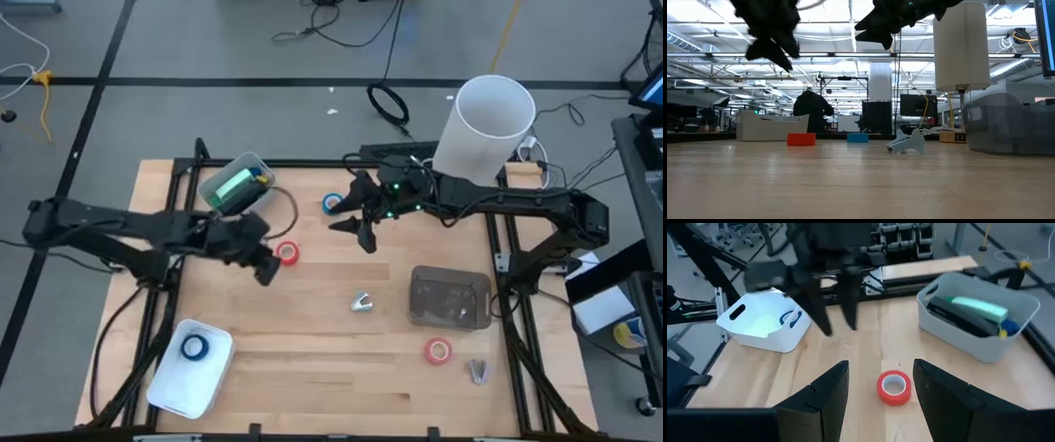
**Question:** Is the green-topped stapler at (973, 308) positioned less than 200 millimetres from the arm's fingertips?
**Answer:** no

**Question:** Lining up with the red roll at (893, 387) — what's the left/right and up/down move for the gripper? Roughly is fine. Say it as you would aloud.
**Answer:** right by forty-nine millimetres and down by one hundred sixty-eight millimetres

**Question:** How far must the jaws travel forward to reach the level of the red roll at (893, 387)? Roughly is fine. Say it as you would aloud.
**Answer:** two hundred sixteen millimetres

